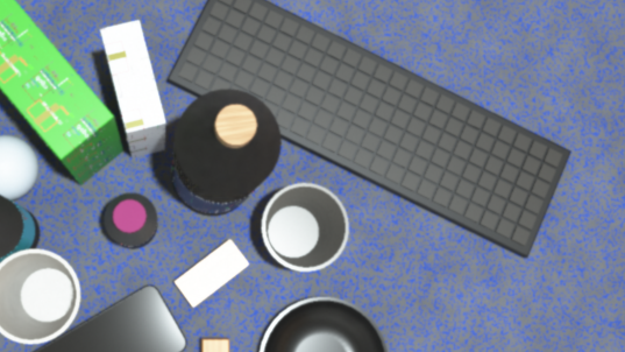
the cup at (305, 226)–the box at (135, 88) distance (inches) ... 10.5
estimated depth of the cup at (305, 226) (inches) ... 38.4
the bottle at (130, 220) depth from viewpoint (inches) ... 32.6
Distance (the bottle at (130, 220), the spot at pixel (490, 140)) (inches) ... 16.2
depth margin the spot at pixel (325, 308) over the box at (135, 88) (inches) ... 6.2
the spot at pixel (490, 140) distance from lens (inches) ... 39.6
